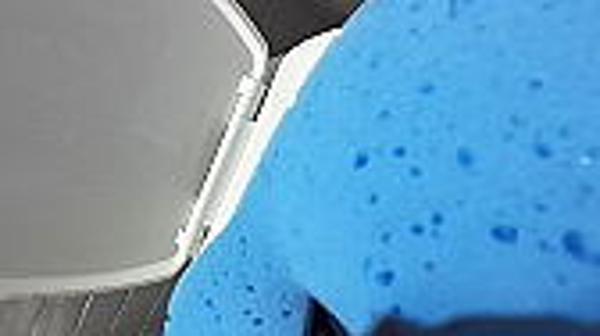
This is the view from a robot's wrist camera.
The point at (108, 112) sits 29.4cm from the camera.
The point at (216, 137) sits 34.8cm from the camera.
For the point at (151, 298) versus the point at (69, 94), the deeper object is the point at (151, 298).
